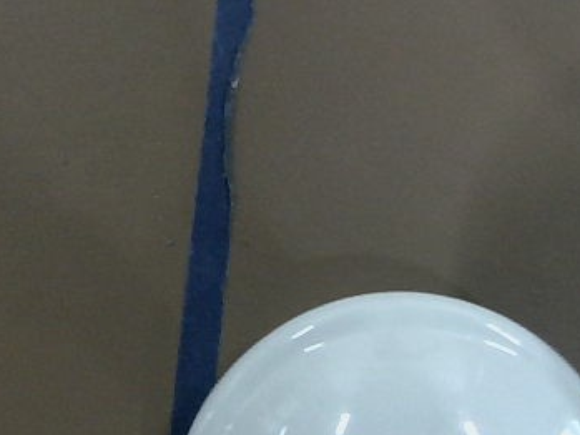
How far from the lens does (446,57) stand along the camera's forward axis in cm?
19.5

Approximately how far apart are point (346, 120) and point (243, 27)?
3.5 centimetres

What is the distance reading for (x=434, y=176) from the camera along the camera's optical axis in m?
0.197

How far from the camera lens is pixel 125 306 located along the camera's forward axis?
19.5cm

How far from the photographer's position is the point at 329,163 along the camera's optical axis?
0.195m

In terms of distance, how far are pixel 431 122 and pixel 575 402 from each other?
77mm

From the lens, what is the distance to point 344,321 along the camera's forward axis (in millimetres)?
186

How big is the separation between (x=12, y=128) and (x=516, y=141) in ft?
0.415

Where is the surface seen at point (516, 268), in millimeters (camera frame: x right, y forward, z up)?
(59, 199, -13)

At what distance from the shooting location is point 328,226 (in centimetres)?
19.6

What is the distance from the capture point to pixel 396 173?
0.196m

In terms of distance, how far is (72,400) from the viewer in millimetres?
196

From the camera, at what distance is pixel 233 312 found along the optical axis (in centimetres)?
19.6

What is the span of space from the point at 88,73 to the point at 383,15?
0.075 m

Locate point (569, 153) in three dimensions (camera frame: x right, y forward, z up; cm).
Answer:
(7.3, 19.8, 1.7)

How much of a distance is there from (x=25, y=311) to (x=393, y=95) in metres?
0.105

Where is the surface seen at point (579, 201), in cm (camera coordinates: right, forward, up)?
(7.6, 19.9, 0.4)

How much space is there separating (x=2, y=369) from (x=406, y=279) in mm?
101
